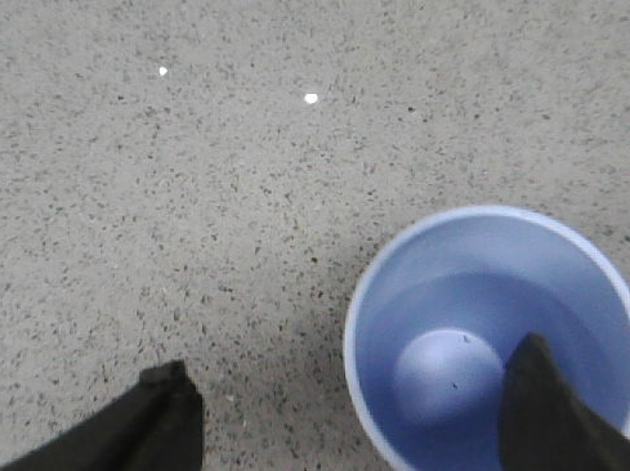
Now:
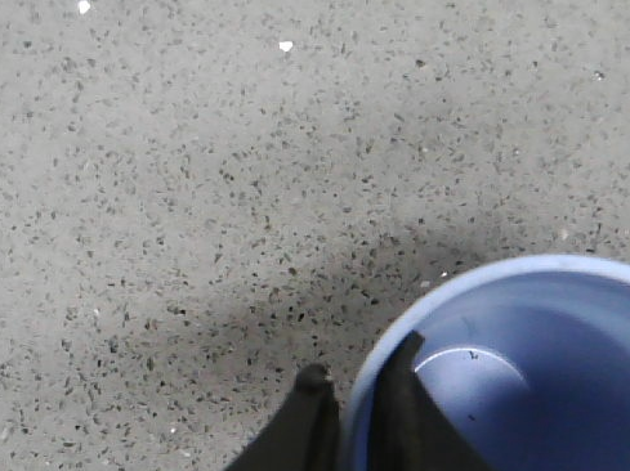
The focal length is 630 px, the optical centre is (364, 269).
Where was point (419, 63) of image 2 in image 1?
[410, 109]
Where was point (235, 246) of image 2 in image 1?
[270, 241]
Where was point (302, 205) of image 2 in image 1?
[322, 211]
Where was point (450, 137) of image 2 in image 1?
[434, 161]
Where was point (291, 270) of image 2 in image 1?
[313, 259]
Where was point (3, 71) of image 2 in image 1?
[99, 117]
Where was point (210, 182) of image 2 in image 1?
[252, 195]
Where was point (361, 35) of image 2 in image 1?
[367, 90]
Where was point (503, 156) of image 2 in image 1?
[474, 175]
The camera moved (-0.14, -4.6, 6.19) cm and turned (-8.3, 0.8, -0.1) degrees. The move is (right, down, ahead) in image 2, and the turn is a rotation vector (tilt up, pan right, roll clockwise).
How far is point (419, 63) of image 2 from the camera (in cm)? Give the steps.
Match in image 1: (410, 109)
Lens distortion: small
Without the rotation = (410, 109) rotated by (8.3, -0.8, 0.1) degrees = (404, 8)
Disparity in y = 8 − 63 = -55 px
Pixels from centre = 8 − 269 = -261 px
Depth = (focal length × move down − pixels from centre × move ahead) / disparity = (630 × (-4.6) − (-261) × 6.19) / (-55) = (-2898 − (-1615.59)) / (-55) = -1282.41 / (-55) = 23.3 cm
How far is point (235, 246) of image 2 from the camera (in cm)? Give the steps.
Match in image 1: (270, 241)
Lens distortion: small
Without the rotation = (270, 241) rotated by (8.3, -0.8, 0.1) degrees = (259, 148)
Disparity in y = 148 − 246 = -98 px
Pixels from centre = 148 − 269 = -121 px
Depth = (focal length × move down − pixels from centre × move ahead) / disparity = (630 × (-4.6) − (-121) × 6.19) / (-98) = (-2898 − (-748.99)) / (-98) = -2149.01 / (-98) = 21.9 cm
